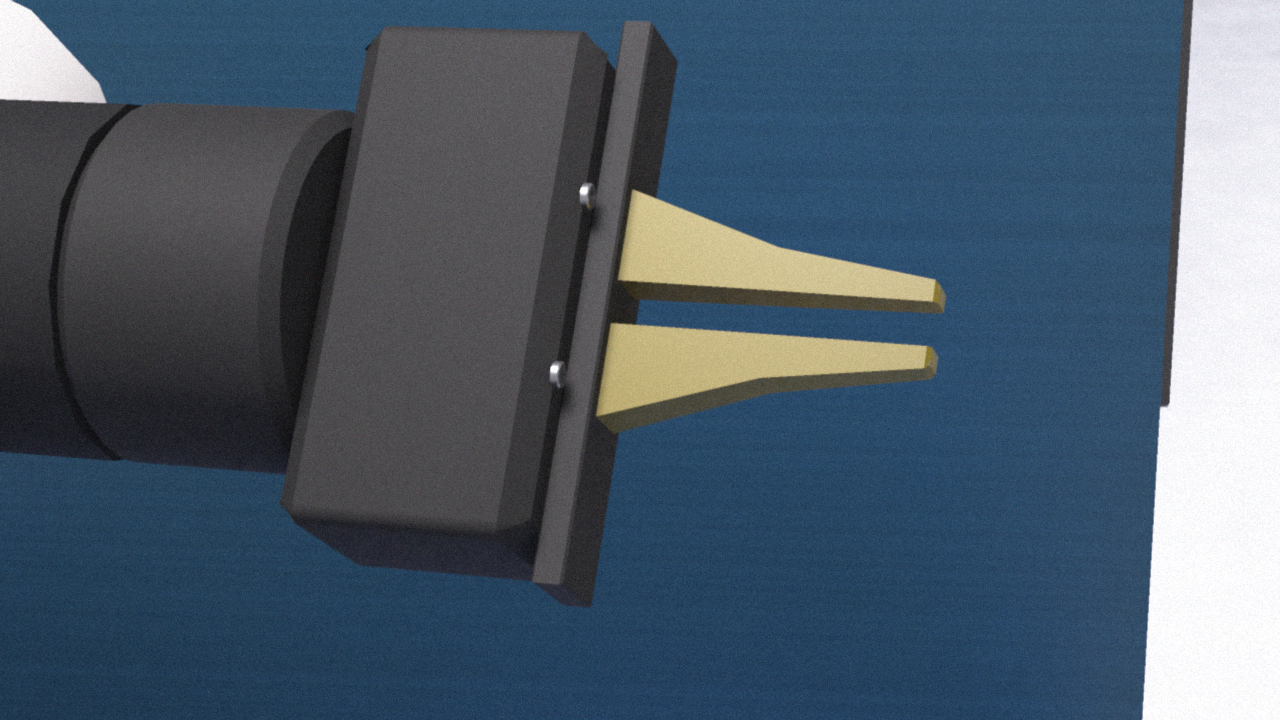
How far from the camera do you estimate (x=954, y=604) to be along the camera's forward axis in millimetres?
884

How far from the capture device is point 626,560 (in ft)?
2.919

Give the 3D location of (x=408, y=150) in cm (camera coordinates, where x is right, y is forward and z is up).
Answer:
(-4.3, 53.0, 3.9)

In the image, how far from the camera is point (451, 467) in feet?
1.667

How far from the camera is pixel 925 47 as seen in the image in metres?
0.793

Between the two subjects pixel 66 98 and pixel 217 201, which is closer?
pixel 217 201

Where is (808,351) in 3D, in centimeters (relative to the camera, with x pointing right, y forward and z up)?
(3.0, 51.1, 0.2)

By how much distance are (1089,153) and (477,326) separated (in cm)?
33.0

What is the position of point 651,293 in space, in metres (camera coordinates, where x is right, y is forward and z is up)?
(0.002, 0.529, 0.012)

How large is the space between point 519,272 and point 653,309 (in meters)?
0.329

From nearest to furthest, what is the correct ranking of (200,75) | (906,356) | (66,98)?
(906,356), (66,98), (200,75)

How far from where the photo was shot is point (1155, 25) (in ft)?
2.564

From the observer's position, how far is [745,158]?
2.677 ft

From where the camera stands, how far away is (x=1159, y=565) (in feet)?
7.099

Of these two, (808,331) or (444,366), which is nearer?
(444,366)

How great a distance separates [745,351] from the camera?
514mm

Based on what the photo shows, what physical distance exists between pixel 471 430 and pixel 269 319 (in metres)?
0.042

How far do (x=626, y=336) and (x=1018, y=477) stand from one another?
35.9cm

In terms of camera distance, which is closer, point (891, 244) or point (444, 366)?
point (444, 366)

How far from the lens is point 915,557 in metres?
0.877

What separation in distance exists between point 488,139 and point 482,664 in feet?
1.358

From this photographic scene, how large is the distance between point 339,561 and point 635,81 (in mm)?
399

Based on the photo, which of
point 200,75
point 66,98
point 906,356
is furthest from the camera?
point 200,75
